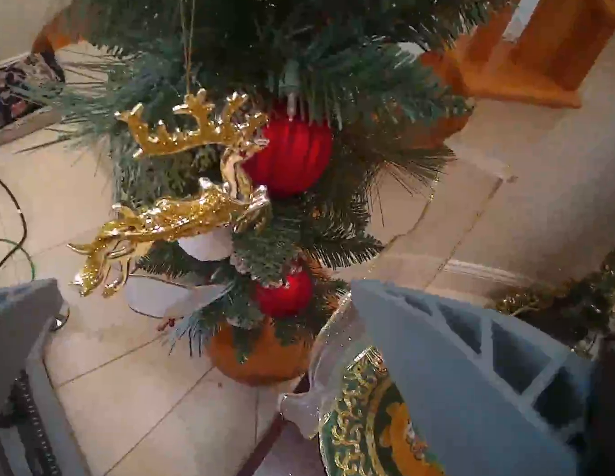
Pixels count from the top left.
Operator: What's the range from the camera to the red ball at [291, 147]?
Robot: Its depth is about 10.6 in.
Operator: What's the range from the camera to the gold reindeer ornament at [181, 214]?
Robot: Its depth is about 9.7 in.
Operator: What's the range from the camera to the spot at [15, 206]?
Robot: Its depth is about 50.1 in.
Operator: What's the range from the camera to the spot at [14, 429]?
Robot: Its depth is about 34.7 in.
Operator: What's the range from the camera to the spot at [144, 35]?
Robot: Its depth is about 8.4 in.
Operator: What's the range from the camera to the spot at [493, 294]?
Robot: Its depth is about 54.0 in.
